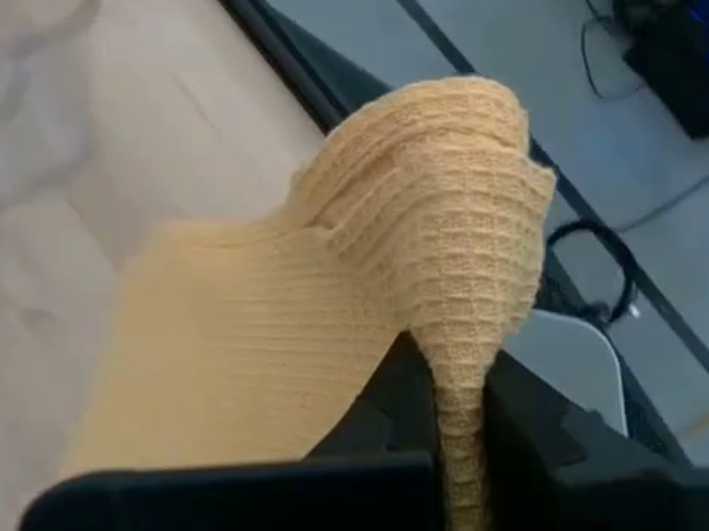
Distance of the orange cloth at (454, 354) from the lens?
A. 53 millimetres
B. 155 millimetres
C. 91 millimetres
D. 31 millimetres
C
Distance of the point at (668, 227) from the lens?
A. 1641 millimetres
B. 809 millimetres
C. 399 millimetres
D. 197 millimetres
A
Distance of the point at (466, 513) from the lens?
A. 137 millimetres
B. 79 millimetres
B
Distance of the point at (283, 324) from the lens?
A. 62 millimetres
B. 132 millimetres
B
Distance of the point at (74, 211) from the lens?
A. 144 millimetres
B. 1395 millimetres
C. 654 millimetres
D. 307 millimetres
D
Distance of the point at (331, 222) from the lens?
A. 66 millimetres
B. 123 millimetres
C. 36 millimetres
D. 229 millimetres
B
